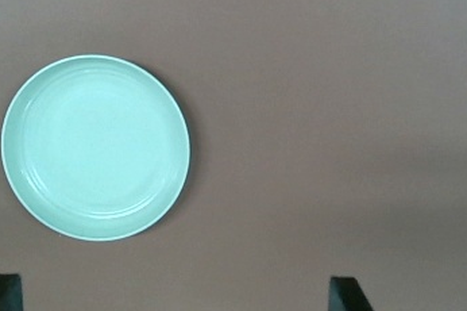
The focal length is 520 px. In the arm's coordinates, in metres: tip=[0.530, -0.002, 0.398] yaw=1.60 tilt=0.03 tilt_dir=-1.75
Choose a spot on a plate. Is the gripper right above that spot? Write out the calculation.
Plate: at (96, 146)
Where the gripper would land: (212, 112)
Error right in the image ≈ -0.125 m
Error up in the image ≈ -0.036 m
Image right, in the arm's axes = (cos(yaw), sin(yaw)) = (cos(1.60), sin(1.60)) = (-0.029, 1.000)
Image up, in the arm's axes = (-sin(yaw), cos(yaw)) = (-1.000, -0.029)
Move = error right × image right + error up × image up = -0.125 × (-0.029, 1.000) + (-0.036) × (-1.000, -0.029) = (0.040, -0.124) m
Goal = tip + move = (0.530, -0.002) + (0.040, -0.124) = (0.570, -0.126) m
Length of the move = √(0.040² + (-0.124)²) = 0.130 m
Lined up (within 0.02 m)? 0.130 ≥ 0.02, so no
